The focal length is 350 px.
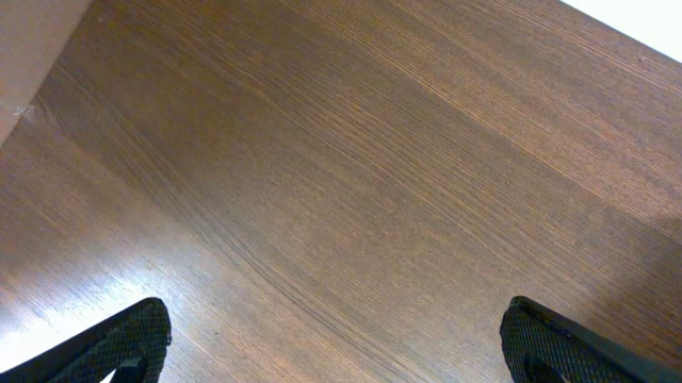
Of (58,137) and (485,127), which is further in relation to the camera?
(58,137)

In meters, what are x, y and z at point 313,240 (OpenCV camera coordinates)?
(-0.031, 0.052, 0.375)

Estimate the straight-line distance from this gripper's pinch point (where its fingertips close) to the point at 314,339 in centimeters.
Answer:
30.1

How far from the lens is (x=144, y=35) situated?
418mm

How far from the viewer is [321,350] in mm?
367

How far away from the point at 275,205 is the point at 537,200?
10.75 inches

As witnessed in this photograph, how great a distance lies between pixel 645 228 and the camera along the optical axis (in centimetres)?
33.1

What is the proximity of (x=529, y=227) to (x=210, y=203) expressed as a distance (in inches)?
13.47

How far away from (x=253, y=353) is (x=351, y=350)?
0.11m

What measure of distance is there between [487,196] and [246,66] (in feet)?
0.99

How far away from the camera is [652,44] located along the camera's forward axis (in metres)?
0.34

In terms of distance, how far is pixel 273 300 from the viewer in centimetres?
37.7

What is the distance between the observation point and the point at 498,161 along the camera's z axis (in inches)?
13.92

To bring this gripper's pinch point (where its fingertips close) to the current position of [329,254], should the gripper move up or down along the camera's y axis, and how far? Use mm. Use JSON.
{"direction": "down", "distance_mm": 33}

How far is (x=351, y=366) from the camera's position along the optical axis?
0.36 m

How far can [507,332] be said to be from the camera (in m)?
0.09

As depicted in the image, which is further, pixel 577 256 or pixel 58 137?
pixel 58 137

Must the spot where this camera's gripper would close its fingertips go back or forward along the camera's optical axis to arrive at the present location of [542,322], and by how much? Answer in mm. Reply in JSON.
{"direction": "back", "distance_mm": 17}

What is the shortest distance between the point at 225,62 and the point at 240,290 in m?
0.26

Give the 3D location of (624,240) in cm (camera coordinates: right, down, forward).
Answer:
(27.5, 4.7, 33.3)

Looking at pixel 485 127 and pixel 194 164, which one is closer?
pixel 485 127

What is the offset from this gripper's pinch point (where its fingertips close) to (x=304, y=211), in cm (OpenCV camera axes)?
(-4.1, -1.3, 28.3)

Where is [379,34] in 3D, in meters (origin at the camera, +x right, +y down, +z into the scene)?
(0.041, -0.174, 0.378)

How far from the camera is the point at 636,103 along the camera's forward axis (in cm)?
33.9

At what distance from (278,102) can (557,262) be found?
336 mm
